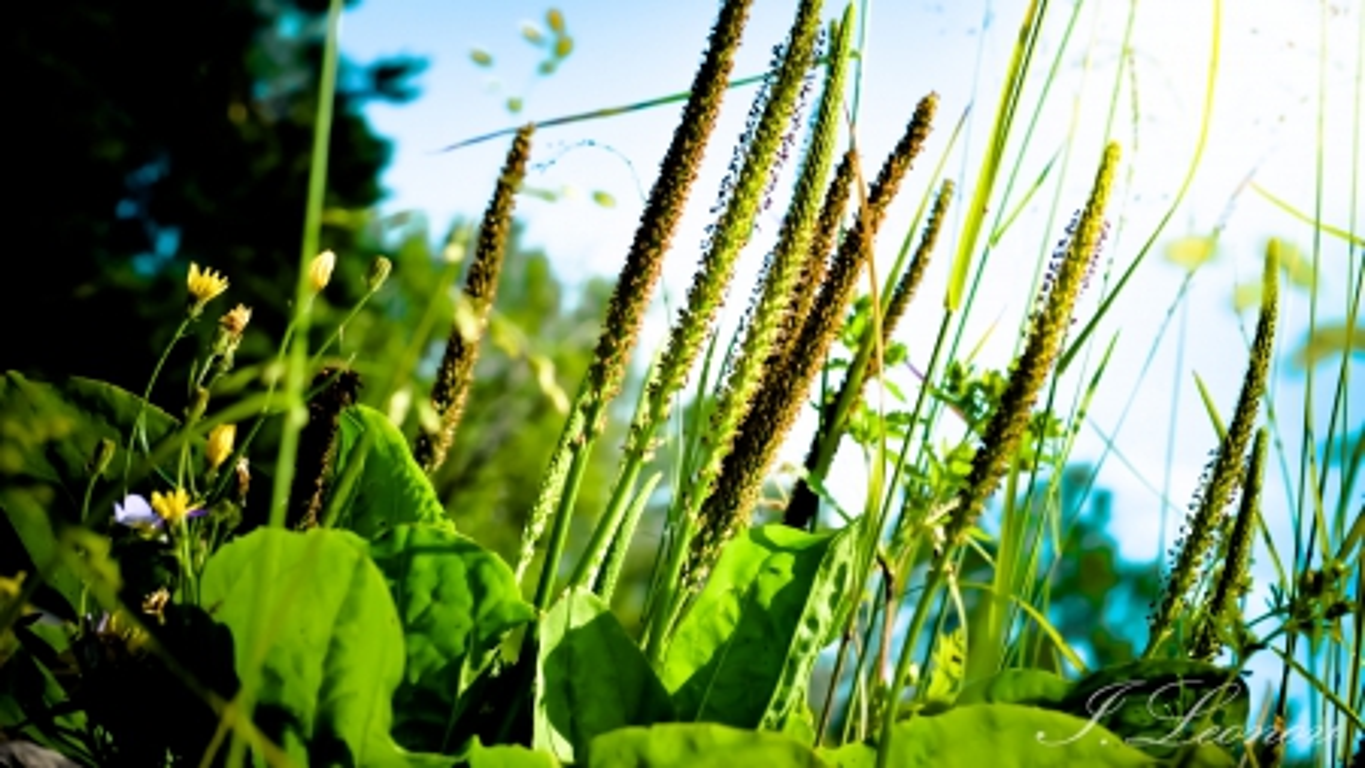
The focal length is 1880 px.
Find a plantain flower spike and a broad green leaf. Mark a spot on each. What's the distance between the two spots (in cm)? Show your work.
Plantain flower spike: at (1223, 462), depth ≈ 53.3 cm
Broad green leaf: at (444, 623), depth ≈ 47.9 cm
Difference across the image ≈ 21.8 cm
Depth difference = 53.3 - 47.9 = 5.4 cm
Distance = sqrt(difference across the image^2 + depth difference^2) = sqrt(21.8^2 + 5.4^2) = 22.5 cm
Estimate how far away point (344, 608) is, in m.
0.439
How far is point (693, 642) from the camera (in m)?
0.511
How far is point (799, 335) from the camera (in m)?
0.509
